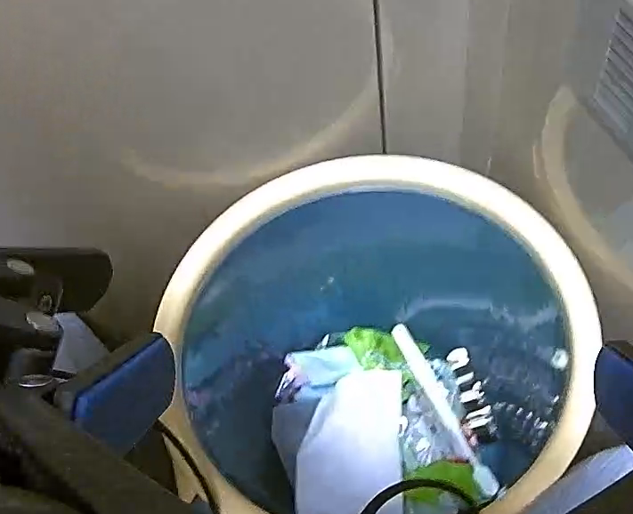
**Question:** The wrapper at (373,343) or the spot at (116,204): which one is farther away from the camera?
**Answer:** the wrapper at (373,343)

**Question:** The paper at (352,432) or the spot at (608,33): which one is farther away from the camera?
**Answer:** the paper at (352,432)

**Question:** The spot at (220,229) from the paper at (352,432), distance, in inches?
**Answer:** 8.7 in

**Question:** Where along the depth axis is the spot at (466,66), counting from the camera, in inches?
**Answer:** 19.1 in

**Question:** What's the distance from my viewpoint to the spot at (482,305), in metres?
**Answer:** 0.582 m

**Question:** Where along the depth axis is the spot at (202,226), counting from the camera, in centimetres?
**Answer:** 51.3 cm

